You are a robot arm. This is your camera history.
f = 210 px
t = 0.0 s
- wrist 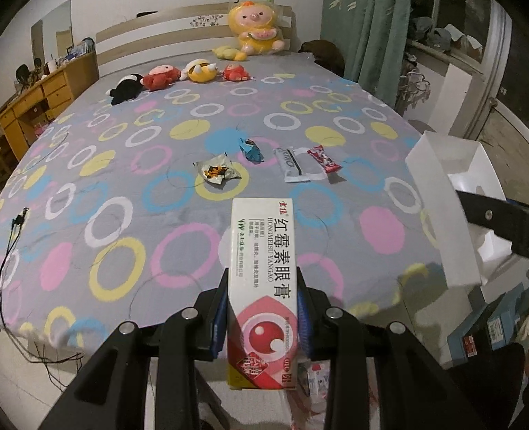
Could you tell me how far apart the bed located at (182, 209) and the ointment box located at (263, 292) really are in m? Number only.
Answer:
0.278
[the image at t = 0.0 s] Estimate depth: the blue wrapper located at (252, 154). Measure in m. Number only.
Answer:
0.414
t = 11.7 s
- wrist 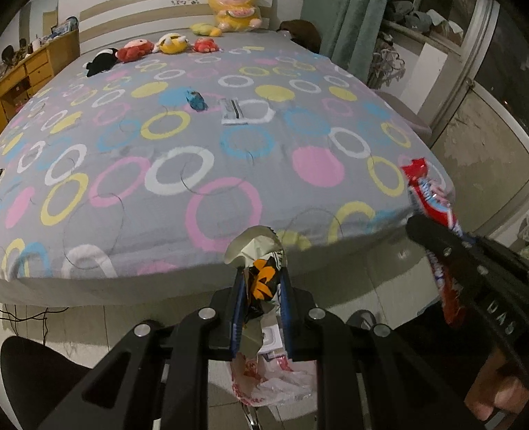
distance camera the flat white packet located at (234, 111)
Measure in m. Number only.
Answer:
0.392
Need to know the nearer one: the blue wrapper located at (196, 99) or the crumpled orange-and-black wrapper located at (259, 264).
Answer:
crumpled orange-and-black wrapper
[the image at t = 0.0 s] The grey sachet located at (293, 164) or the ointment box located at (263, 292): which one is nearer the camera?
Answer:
ointment box
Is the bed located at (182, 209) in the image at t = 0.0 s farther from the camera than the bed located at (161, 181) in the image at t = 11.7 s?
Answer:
yes
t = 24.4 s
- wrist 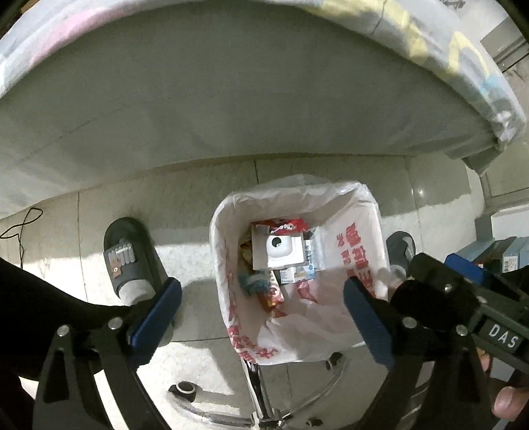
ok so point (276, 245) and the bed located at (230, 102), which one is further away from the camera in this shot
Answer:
point (276, 245)
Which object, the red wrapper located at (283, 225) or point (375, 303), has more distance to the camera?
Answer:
red wrapper located at (283, 225)
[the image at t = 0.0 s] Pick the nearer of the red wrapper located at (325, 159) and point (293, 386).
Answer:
point (293, 386)
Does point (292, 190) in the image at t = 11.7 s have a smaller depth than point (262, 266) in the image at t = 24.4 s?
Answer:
yes
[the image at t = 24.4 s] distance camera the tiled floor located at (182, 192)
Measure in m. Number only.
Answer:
0.448
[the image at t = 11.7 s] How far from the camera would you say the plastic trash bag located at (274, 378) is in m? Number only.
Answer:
0.368
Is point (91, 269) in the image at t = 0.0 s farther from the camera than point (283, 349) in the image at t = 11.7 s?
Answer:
no
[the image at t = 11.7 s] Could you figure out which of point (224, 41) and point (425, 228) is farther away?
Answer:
point (224, 41)
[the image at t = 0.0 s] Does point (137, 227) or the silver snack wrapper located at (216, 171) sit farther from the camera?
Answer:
silver snack wrapper located at (216, 171)
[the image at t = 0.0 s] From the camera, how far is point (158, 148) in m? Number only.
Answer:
0.444
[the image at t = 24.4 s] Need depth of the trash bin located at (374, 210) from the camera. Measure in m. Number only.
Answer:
0.267
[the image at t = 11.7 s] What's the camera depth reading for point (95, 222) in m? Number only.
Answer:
0.220
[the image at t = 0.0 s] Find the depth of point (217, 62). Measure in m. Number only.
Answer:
1.084
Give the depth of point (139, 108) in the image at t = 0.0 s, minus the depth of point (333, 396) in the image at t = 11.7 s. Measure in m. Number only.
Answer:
0.576
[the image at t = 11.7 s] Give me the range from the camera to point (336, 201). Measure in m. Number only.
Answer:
0.308
